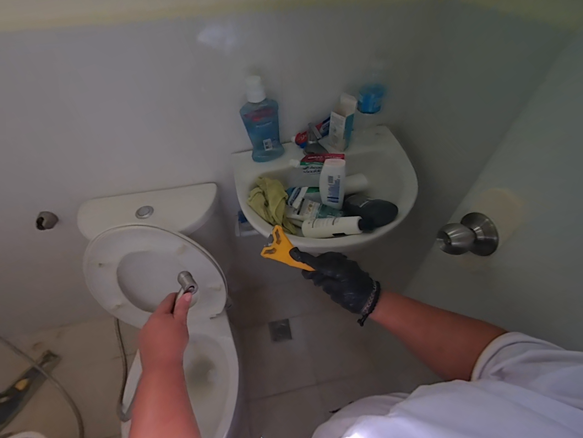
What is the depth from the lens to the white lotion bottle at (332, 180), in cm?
65.6
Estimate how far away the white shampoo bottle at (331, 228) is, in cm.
60.6
